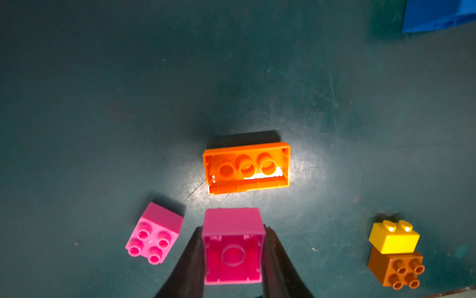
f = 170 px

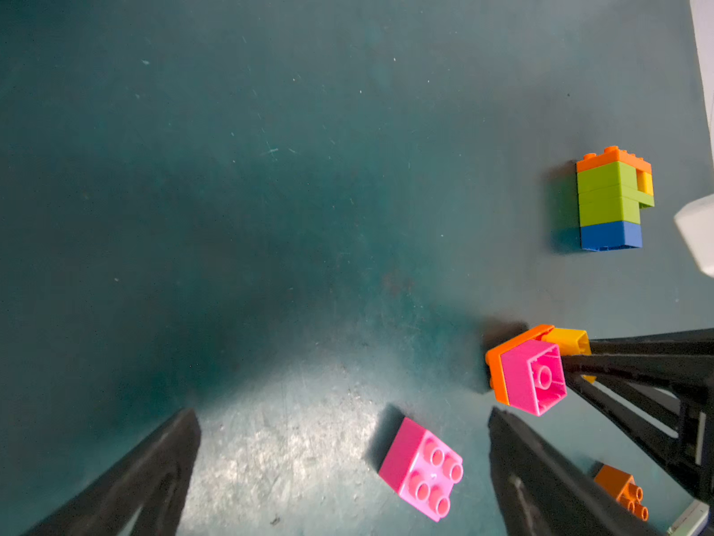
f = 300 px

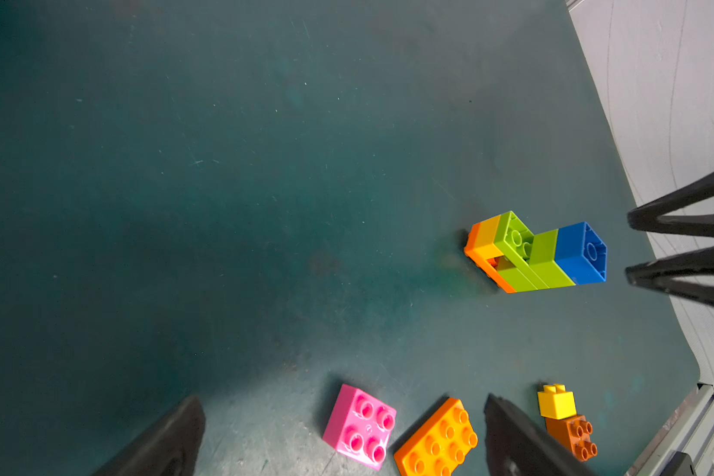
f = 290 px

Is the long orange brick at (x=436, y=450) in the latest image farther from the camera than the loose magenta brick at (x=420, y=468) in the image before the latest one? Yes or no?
yes
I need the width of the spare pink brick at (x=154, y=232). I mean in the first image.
1.2 in
